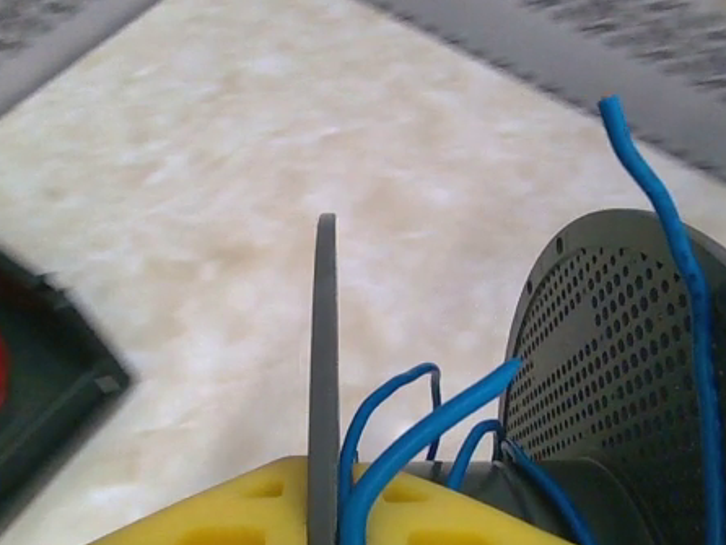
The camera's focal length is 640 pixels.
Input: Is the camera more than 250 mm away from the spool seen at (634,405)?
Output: No
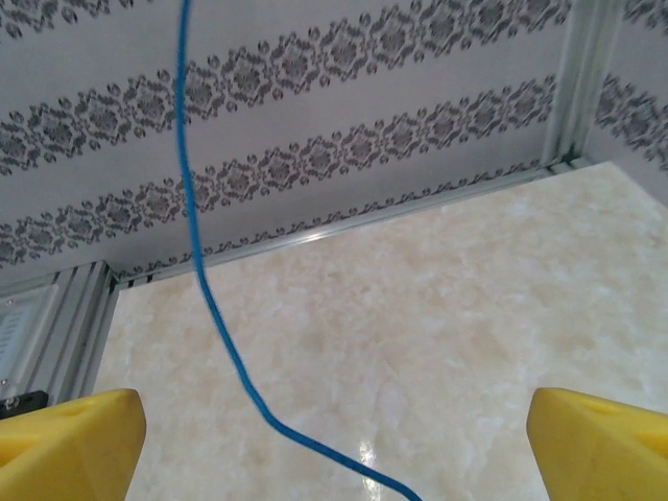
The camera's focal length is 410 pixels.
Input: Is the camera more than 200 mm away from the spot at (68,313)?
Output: Yes
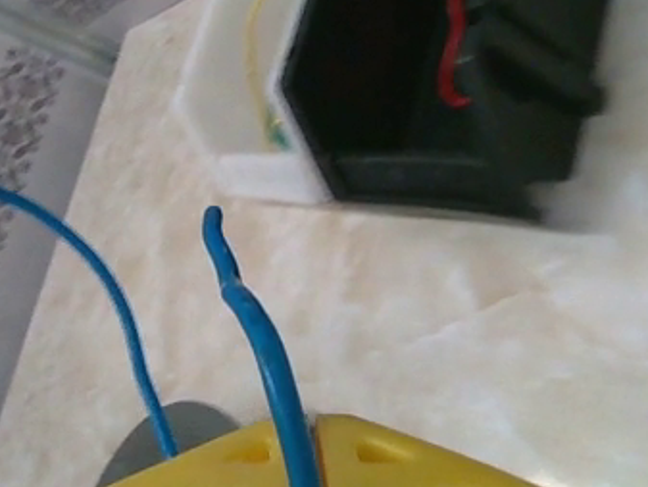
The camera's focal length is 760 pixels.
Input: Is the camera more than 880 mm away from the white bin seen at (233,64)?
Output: No
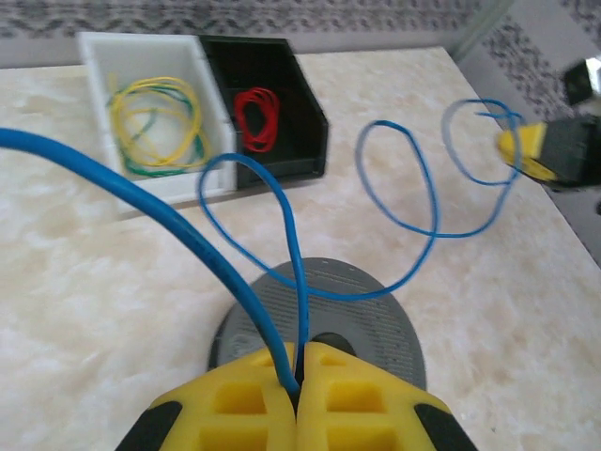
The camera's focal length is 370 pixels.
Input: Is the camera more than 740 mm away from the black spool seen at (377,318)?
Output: No
